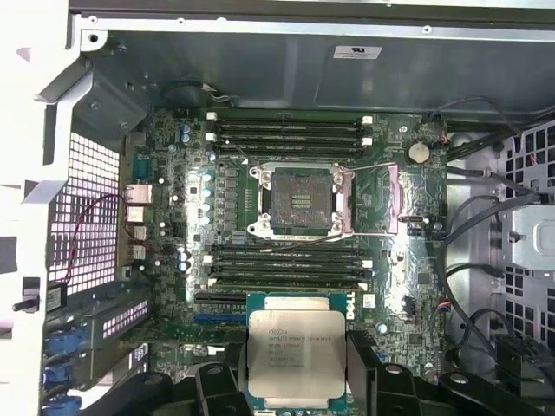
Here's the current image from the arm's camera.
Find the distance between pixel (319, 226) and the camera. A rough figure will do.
~0.33 metres
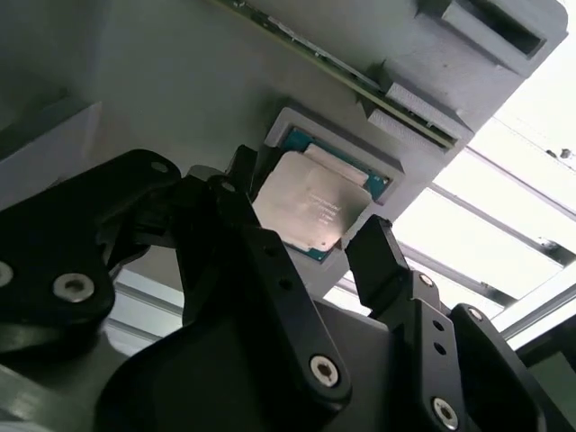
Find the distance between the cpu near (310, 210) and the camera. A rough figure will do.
~0.16 metres
